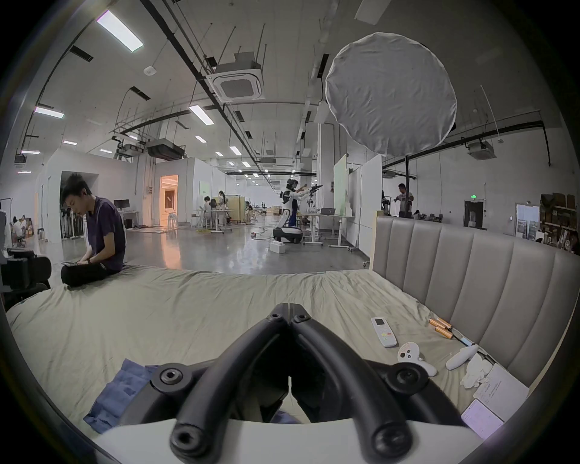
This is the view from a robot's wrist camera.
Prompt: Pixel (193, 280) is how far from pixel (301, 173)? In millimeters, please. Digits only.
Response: 6808

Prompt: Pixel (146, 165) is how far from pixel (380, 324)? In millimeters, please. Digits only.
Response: 8636

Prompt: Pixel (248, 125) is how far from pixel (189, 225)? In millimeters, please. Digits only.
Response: 4917

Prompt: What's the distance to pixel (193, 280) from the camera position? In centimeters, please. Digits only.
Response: 79.8

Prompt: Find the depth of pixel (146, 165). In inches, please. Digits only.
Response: 207.6

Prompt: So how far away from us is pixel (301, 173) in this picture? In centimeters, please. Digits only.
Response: 696.1

